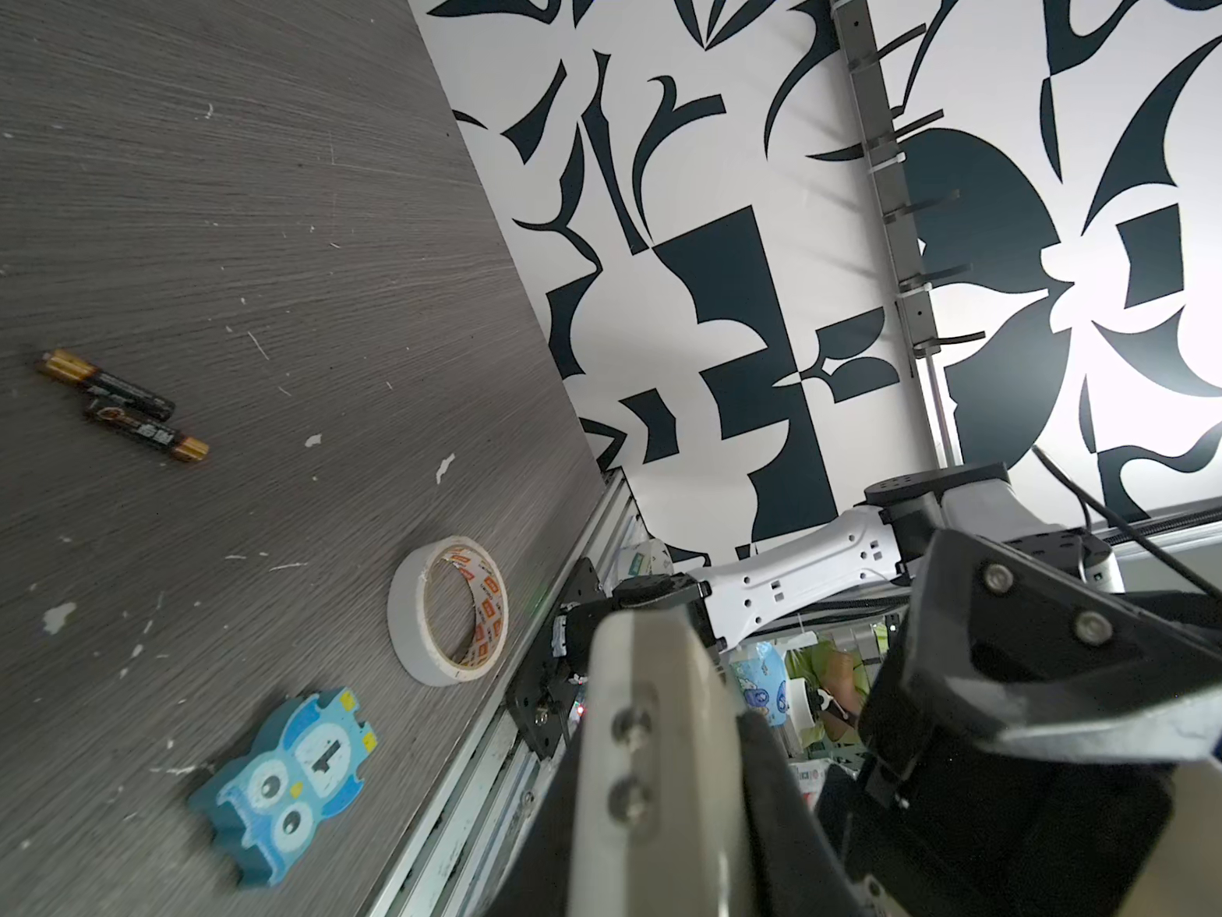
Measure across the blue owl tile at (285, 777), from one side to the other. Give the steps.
Real span ≈ 4.7 cm
Edges: (252, 744), (327, 818)
Apparent span = √((327 - 252)² + (818 - 744)²) = 105 px
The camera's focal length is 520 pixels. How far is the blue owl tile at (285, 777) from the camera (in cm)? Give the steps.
Depth = focal length · real span / apparent span = 520 · 4.7 / 105 = 23.3 cm
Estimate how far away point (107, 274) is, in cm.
23.8
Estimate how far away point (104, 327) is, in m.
0.23
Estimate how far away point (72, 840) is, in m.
0.18
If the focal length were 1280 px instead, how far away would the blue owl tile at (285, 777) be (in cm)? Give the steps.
Depth = focal length · real span / apparent span = 1280 · 4.7 / 105 = 57.3 cm
